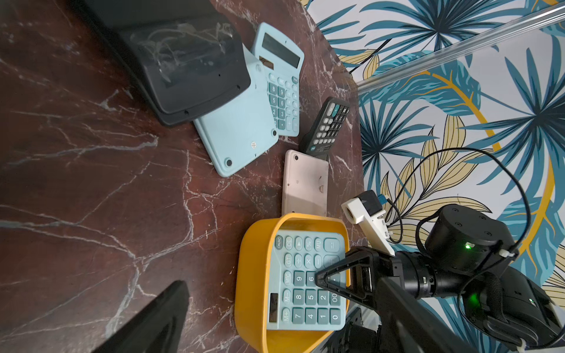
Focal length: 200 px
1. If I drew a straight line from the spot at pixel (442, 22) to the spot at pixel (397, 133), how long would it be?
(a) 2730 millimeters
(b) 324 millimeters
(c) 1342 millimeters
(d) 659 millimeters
b
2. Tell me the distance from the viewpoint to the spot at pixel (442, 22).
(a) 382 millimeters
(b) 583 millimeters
b
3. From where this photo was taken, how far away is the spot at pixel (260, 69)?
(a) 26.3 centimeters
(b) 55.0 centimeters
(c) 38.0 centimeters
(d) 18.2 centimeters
a
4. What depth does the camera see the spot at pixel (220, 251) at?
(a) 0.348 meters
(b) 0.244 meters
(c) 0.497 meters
b
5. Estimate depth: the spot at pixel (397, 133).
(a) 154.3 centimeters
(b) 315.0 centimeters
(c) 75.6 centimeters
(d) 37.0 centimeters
c
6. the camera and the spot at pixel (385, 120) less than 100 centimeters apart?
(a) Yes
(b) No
a
